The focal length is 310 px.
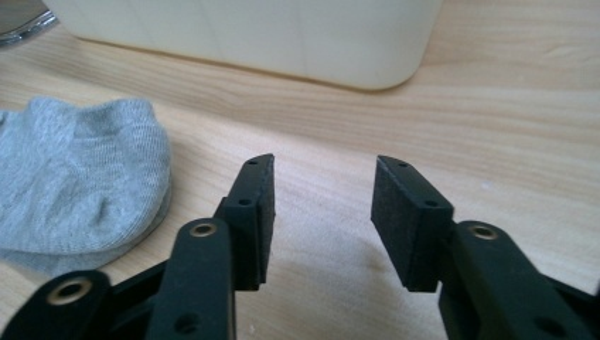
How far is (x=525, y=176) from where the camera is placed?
12.7 centimetres

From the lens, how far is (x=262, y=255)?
7.8 cm

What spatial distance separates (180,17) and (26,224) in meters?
0.130

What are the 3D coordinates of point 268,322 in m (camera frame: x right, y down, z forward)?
(-0.011, 0.053, 0.106)

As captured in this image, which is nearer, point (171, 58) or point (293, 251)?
point (293, 251)

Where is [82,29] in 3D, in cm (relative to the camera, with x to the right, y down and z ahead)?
(-16.4, -10.6, 23.0)

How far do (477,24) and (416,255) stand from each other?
18.6 centimetres

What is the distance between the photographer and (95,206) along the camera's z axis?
130 mm

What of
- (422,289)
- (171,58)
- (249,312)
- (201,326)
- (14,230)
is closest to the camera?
(201,326)

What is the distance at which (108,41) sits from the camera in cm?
23.1

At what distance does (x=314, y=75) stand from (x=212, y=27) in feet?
0.210

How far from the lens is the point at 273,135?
0.520 feet

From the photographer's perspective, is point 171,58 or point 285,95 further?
point 171,58

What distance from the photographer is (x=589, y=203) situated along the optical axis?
0.117 meters

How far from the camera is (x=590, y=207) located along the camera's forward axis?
11.6 centimetres

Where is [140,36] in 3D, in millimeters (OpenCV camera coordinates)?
(-108, -91, 207)

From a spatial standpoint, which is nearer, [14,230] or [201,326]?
[201,326]

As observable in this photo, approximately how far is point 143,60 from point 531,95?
9.46 inches

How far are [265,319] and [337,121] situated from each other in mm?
99

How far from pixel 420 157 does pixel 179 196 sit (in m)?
0.113

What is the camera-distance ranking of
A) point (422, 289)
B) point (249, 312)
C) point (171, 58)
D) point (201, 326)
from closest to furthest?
point (201, 326)
point (422, 289)
point (249, 312)
point (171, 58)

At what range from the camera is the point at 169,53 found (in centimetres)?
21.3

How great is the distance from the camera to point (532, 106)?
14.9cm
